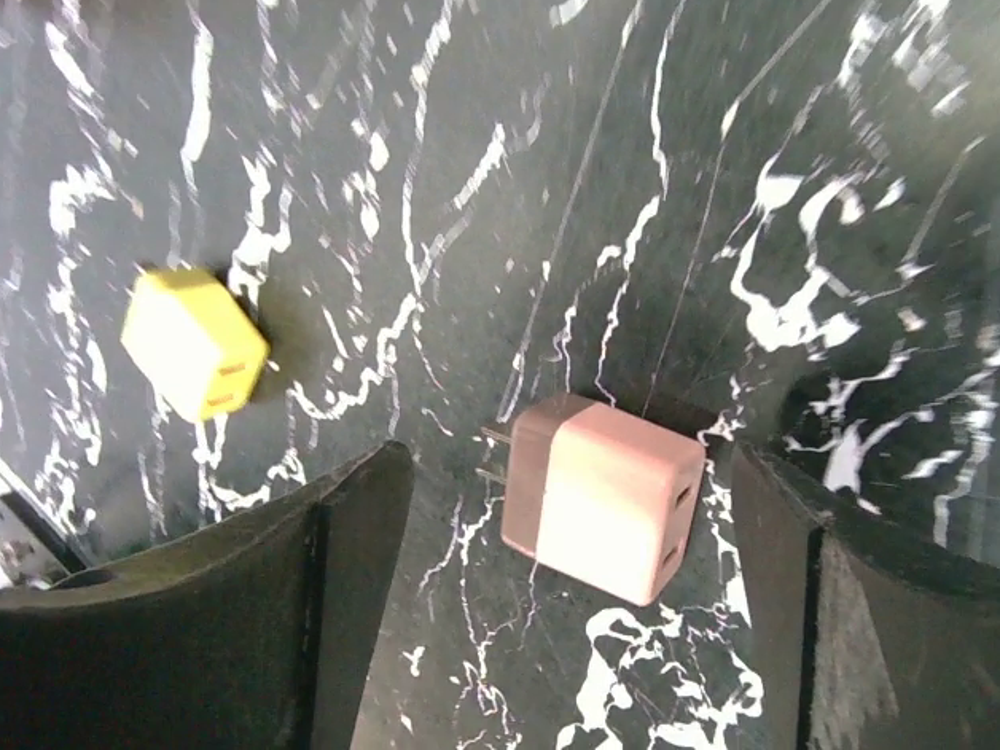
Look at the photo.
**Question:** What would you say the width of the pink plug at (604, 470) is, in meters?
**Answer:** I'd say 0.048 m.

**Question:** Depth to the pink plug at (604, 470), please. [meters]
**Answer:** Around 0.166 m.

